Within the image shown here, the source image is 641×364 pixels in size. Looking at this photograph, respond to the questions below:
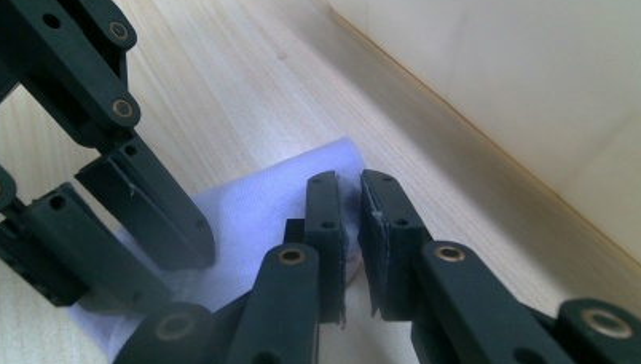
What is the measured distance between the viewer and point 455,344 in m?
0.052

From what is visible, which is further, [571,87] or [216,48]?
[216,48]

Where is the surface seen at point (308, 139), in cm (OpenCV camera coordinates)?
(-0.5, -1.9, 15.3)

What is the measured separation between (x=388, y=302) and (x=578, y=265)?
8.3cm

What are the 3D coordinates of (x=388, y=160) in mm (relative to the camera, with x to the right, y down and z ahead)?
(28, -9, 144)

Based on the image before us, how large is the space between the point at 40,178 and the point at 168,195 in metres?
0.103

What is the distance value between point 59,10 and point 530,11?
0.120 meters

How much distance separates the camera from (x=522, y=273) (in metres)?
0.115

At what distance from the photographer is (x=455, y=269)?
0.062m

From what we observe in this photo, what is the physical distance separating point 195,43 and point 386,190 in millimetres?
166

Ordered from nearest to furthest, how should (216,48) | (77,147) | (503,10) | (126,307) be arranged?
(126,307)
(503,10)
(77,147)
(216,48)

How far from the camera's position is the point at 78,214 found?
7.3 cm

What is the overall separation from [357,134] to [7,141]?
170 millimetres

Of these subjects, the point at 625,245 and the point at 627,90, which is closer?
the point at 627,90

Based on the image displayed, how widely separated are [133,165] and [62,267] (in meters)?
0.027

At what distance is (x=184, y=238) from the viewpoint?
0.316 feet

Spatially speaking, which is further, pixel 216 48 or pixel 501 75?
pixel 216 48

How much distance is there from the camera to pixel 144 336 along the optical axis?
2.01 inches

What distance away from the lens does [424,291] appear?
0.214 ft

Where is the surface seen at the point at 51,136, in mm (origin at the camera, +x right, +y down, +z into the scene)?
(-131, -22, 167)

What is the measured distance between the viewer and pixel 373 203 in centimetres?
8.2

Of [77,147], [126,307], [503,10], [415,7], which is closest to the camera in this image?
[126,307]

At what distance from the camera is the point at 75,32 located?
0.081 meters
